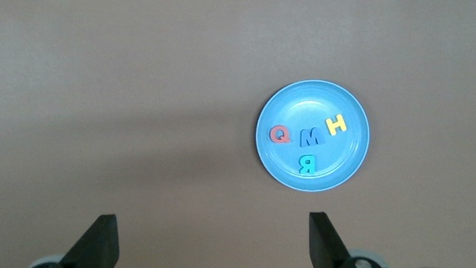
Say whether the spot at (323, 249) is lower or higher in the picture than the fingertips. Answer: Lower.
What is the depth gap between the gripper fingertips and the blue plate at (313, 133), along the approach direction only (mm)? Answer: About 411 mm.
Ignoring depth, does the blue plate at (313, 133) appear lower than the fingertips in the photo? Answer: No.
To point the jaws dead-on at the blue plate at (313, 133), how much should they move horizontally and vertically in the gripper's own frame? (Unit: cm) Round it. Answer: Right: 15 cm and down: 5 cm.
